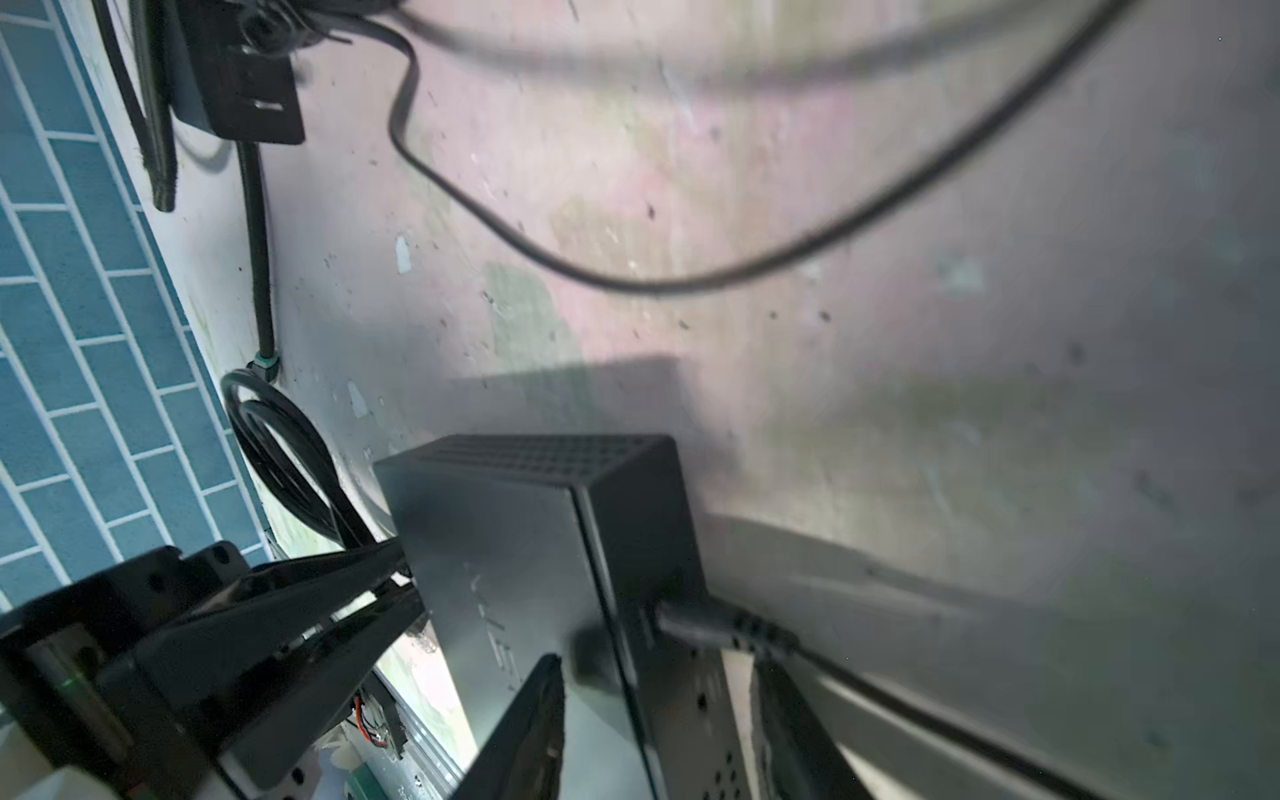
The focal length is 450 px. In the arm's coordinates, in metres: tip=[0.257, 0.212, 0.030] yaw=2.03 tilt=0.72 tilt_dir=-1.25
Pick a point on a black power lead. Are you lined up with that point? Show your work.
Black power lead: pixel (715, 627)
Spot straight below the gripper: (646, 675)
Error right in the picture ≈ 0.014 m
Error up in the picture ≈ 0.019 m
Picture right, in the arm's axes = (cos(yaw), sin(yaw)) = (cos(2.03), sin(2.03)) = (-0.443, 0.896)
Picture up, in the arm's axes = (-sin(yaw), cos(yaw)) = (-0.896, -0.443)
Move = error right * picture right + error up * picture up = 0.014 * (-0.443, 0.896) + 0.019 * (-0.896, -0.443) = (-0.023, 0.004) m
Target = tip + move = (0.257, 0.212) + (-0.023, 0.004) = (0.234, 0.216) m
Distance to move = sqrt((-0.023)^2 + 0.004^2) = 0.023 m
Lined up (within 0.02 m)? 0.023 >= 0.02, so no
